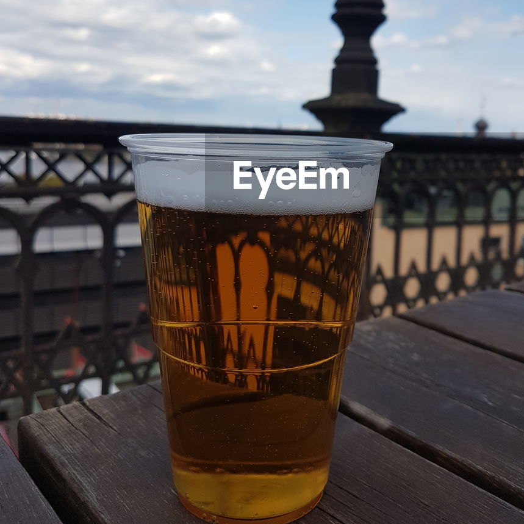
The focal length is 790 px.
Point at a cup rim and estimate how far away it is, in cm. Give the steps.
Position in the image: (254, 146)
Opposite edges: (120, 141), (390, 149)
Span in pixels = sqrt((390 - 120)**2 + (149 - 141)**2) = 270 px
Real span ~ 9.6 cm
Distance from the camera = focal length * real span / span in pixels = 790 * 9.6 / 270 = 28.1 cm
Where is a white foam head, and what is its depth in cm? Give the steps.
Position in the image: (229, 199)
Opposite edges: (135, 183), (374, 192)
Span in pixels = sqrt((374 - 135)**2 + (192 - 183)**2) = 239 px
Real span ~ 8.2 cm
Distance from the camera = focal length * real span / span in pixels = 790 * 8.2 / 239 = 27.1 cm
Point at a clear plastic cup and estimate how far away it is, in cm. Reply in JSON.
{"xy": [251, 309], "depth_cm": 27.2}
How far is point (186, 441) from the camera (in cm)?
28.7
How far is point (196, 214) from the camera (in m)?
0.272
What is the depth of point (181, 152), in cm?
26.6
